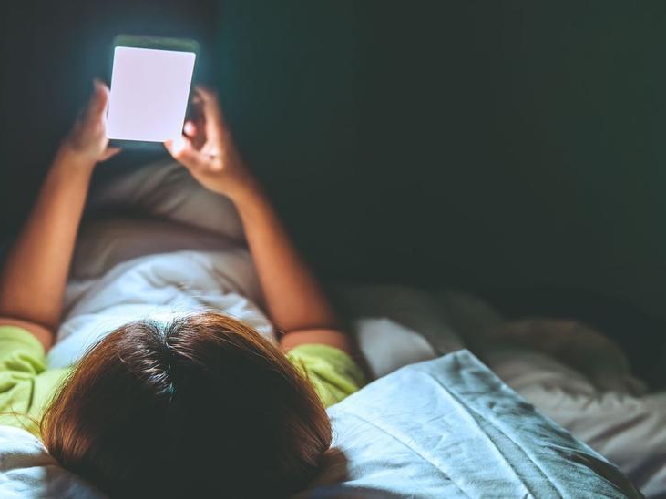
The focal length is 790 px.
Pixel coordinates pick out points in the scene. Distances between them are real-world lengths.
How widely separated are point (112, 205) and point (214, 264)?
250 millimetres

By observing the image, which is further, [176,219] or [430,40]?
[430,40]

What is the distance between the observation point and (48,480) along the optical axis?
1.78ft

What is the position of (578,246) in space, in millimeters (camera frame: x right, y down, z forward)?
(448, -6, 1473)

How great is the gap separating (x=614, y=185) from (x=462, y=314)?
38 cm

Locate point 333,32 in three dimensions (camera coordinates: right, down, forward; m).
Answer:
(0.00, -0.40, 1.45)

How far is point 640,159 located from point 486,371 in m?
0.74

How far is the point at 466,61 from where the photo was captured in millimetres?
1491

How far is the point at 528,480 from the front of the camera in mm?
593

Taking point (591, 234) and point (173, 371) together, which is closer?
point (173, 371)

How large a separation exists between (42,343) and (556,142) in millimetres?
958

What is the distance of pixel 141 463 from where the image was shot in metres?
0.54

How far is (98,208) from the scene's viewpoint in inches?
49.9

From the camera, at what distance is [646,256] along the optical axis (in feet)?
4.59

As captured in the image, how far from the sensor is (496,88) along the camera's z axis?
1490mm

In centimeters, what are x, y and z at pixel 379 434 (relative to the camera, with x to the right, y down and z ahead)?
(4, 15, 65)

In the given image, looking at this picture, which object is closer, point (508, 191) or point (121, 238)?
point (121, 238)

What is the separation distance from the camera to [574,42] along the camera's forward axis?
4.57 ft

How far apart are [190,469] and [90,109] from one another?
24.6 inches

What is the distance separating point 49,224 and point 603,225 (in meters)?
0.95

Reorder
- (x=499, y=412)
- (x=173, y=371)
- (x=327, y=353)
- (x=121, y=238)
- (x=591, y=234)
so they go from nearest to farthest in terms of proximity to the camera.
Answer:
(x=173, y=371)
(x=499, y=412)
(x=327, y=353)
(x=121, y=238)
(x=591, y=234)

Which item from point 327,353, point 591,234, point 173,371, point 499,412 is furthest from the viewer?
point 591,234

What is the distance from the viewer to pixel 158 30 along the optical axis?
1336 millimetres
